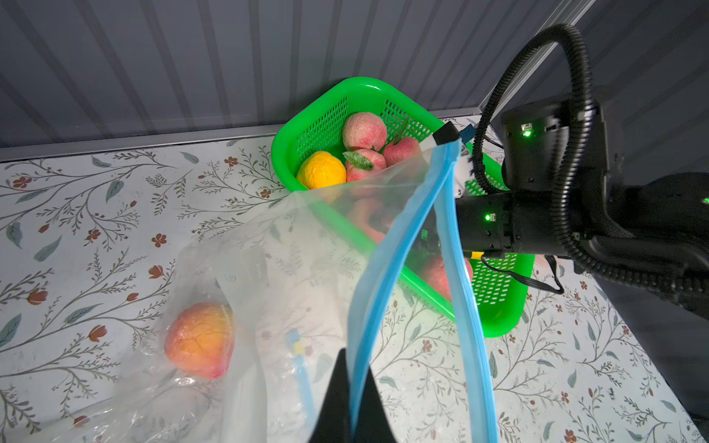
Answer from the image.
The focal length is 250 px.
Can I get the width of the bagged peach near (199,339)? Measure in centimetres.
6.8cm
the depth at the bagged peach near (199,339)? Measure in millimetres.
256mm
